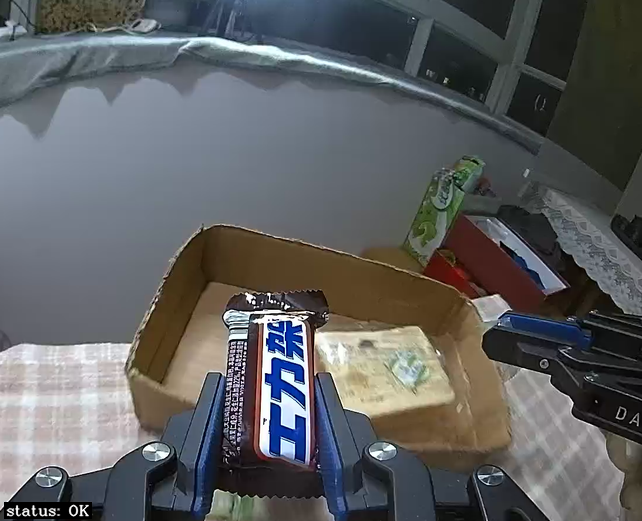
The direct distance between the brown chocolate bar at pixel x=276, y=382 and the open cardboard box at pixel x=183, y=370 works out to 16.6 cm.
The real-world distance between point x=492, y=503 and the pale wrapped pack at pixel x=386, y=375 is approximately 19.5 cm.
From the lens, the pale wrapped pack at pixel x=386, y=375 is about 25.1 cm away.
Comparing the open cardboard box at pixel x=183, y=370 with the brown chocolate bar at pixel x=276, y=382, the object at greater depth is the open cardboard box.
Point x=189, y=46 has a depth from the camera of 46.4 cm.
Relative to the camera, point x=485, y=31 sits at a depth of 151.4 cm.
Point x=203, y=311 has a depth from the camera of 29.4 cm.
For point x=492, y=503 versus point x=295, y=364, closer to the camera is point x=492, y=503.
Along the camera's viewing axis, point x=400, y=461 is 7.5 cm out.
